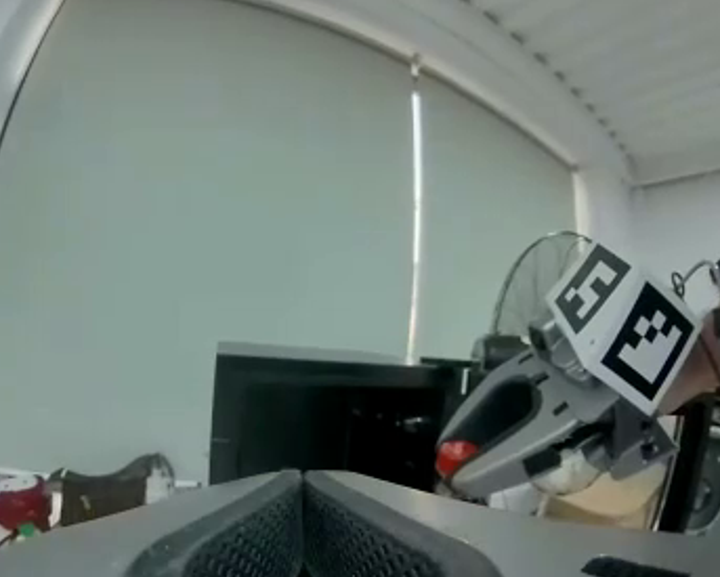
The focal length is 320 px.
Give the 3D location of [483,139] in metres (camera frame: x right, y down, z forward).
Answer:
(0.792, -0.927, 1.917)

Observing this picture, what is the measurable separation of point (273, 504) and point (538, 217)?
2533 millimetres

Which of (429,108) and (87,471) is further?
(429,108)

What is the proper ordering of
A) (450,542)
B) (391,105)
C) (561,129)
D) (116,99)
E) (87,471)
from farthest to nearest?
(561,129), (391,105), (116,99), (87,471), (450,542)

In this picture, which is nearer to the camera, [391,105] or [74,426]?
[74,426]

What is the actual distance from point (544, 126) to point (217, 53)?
7.482 feet

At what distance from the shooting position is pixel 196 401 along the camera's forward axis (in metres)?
0.968

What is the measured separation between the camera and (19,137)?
680mm

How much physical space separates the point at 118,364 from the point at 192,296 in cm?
34.7

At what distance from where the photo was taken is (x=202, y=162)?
1.039 metres

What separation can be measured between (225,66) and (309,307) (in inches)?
42.25

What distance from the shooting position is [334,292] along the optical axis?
128.4cm

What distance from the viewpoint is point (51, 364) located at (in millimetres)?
716

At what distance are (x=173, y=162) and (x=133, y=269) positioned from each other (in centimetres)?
41.8

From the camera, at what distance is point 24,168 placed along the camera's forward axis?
0.693m

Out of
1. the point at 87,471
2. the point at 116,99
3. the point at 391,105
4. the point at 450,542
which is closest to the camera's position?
the point at 450,542

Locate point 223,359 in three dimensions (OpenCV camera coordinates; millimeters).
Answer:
(-166, 88, 359)

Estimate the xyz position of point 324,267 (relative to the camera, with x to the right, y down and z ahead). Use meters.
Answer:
(-0.140, -0.085, 1.267)

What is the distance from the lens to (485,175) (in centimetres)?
188.3

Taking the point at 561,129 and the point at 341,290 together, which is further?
the point at 561,129

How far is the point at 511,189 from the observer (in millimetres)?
2018

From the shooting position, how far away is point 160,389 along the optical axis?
2.977 ft

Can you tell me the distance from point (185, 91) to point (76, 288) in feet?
2.804
